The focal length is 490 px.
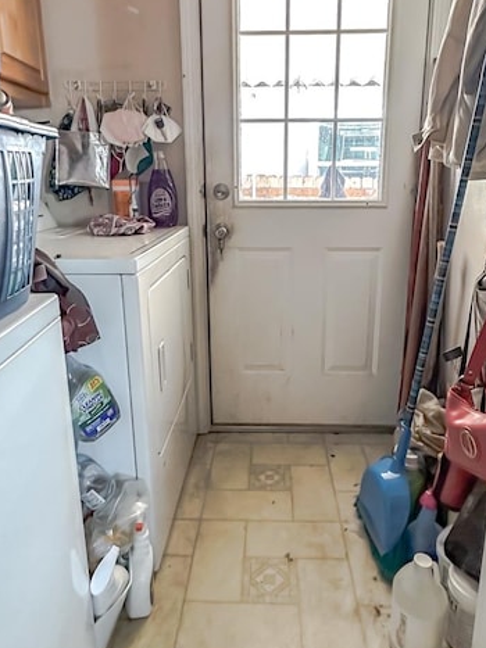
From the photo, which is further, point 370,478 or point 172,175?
point 172,175

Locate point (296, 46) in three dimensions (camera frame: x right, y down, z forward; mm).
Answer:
(205, -1069, 1795)

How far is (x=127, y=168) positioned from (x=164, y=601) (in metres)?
1.47

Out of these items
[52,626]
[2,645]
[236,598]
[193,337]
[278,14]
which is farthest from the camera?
[193,337]

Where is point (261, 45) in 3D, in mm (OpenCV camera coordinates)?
(73, -1078, 1803)

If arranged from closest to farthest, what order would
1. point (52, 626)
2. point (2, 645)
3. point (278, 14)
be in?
point (2, 645)
point (52, 626)
point (278, 14)

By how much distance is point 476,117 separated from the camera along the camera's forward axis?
1.10 metres

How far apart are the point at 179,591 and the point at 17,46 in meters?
1.80

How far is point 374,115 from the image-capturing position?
1.86 m

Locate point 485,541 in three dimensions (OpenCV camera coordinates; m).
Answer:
(0.51, 0.45, 1.08)

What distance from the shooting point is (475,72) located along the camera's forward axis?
1.10 m

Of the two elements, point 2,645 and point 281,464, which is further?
point 281,464

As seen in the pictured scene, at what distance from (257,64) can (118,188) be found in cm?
72

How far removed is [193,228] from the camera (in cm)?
199

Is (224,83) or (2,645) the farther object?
(224,83)

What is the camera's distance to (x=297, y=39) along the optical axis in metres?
1.79

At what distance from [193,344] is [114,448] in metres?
0.81

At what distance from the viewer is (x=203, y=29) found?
1.79 meters

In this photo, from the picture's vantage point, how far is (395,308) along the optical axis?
2068 mm

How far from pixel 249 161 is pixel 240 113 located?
7.5 inches

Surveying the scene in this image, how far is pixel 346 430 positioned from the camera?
88.5 inches

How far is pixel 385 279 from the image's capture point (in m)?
2.03

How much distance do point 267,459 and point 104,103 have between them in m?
1.57
